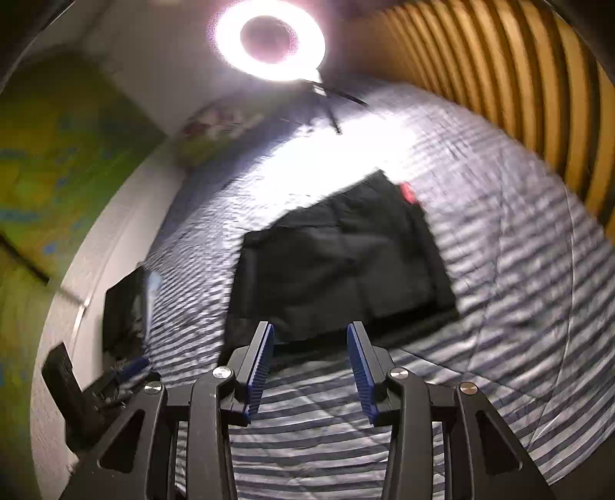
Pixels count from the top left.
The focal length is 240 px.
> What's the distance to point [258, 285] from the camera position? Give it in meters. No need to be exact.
0.37
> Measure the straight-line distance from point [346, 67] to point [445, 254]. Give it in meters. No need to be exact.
1.12
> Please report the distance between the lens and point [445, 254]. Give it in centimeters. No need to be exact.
25
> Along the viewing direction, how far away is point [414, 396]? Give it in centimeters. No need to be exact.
6
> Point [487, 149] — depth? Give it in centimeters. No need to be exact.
27
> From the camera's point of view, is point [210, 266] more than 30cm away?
Yes.
